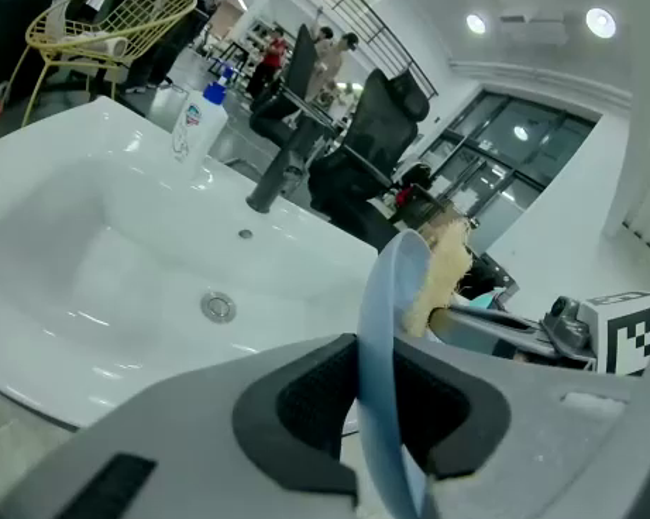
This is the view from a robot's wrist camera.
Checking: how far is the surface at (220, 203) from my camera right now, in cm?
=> about 32.1 centimeters
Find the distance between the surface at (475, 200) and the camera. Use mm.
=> about 3364 millimeters
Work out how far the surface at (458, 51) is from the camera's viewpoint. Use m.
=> about 3.216 meters
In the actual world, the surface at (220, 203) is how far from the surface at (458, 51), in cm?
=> about 698.0 centimeters
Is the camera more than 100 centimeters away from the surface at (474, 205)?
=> yes
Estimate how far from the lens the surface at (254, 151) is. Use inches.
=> about 75.0 inches
